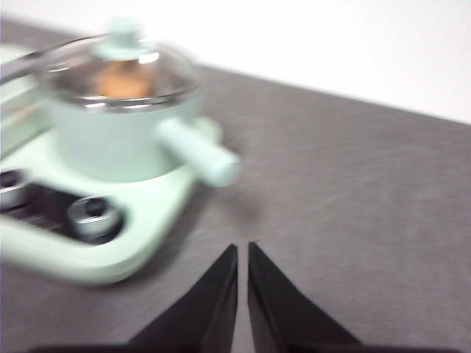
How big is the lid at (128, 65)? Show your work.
Actual size ≈ 15.0 cm
Edges: (44, 59), (197, 71)
Apparent size = √((197 - 44)² + (71 - 59)²) = 153 px
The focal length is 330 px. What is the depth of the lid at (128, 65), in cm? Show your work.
Distance = focal length × actual size / apparent size = 330 × 15.0 / 153 = 32.4 cm
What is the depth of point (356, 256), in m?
0.38
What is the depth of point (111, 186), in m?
0.33
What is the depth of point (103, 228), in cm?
27.9
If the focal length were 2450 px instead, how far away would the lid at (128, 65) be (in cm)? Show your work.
Distance = focal length × actual size / apparent size = 2450 × 15.0 / 153 = 240.2 cm
